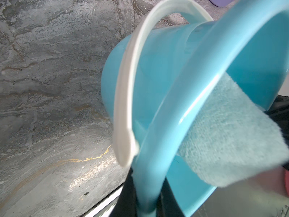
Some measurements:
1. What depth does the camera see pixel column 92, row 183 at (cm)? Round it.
Roughly 22 centimeters from the viewpoint.
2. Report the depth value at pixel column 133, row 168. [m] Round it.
0.07 meters or so.
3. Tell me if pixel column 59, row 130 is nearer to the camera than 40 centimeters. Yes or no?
yes
